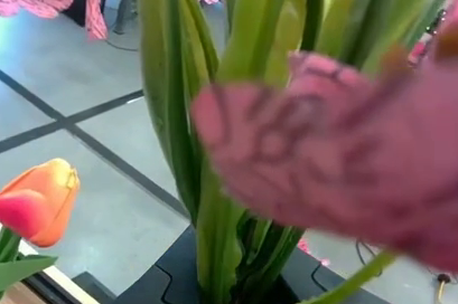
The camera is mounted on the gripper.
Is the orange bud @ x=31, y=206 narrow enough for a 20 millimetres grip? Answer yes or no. no
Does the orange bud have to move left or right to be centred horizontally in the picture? right
